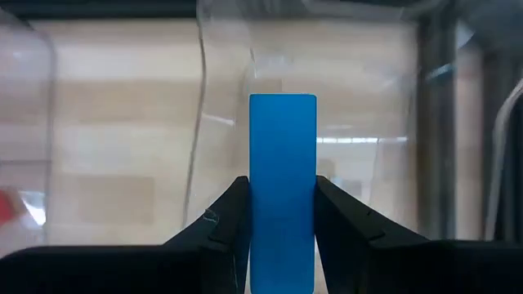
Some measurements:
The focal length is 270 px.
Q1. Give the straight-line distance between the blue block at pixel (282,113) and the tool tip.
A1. 34 millimetres.

